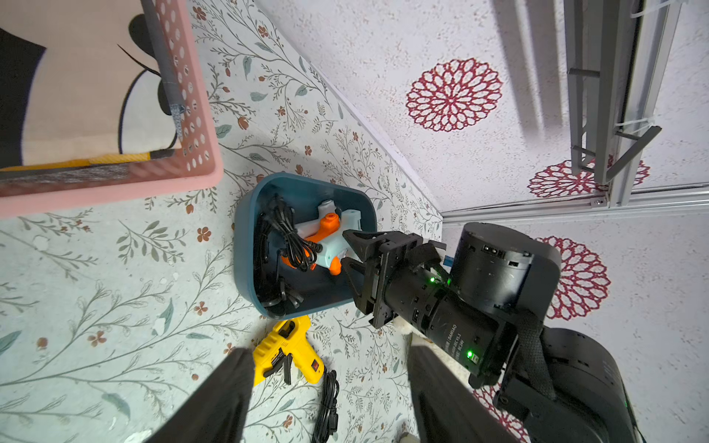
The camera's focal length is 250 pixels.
Now find how far the spot at (495, 36) is from the spot at (508, 332). [cm]
approximately 39.5cm
At what distance from the camera does the spot at (508, 332) appear? [cm]
approximately 18.1cm
The spot at (495, 36) or the spot at (567, 152): which one is farther away from the camera?
the spot at (567, 152)
quick check: the spot at (430, 154) or the spot at (225, 153) closer to cam?
the spot at (225, 153)
When you look at this picture and think about how far things are from the camera, which would you say is nearer, the spot at (363, 113) or the spot at (281, 405)?
the spot at (281, 405)
What distance separates the spot at (430, 154) from the spot at (281, 405)? [cm]
approximately 57.9cm
